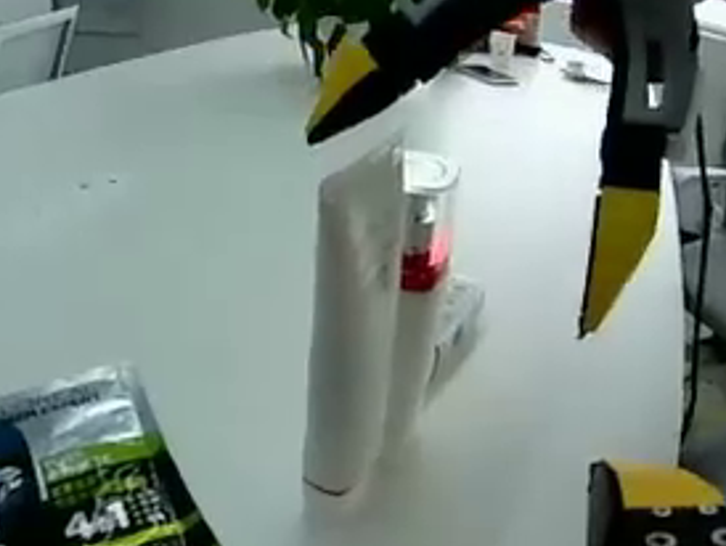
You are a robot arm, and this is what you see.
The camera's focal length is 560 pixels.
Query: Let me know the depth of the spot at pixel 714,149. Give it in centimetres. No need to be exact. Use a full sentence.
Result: From the lens, the spot at pixel 714,149 is about 206cm away.
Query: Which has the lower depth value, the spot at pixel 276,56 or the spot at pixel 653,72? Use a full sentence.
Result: Comparing how far the spot at pixel 276,56 and the spot at pixel 653,72 are from the camera, the nearer is the spot at pixel 653,72.
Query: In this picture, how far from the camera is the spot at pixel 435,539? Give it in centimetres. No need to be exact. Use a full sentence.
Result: Looking through the camera, the spot at pixel 435,539 is about 26cm away.
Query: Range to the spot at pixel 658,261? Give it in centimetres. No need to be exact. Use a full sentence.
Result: The distance from the camera to the spot at pixel 658,261 is 51cm.
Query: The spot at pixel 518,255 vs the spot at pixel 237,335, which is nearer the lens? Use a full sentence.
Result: Of the spot at pixel 518,255 and the spot at pixel 237,335, nearest the camera position is the spot at pixel 237,335.
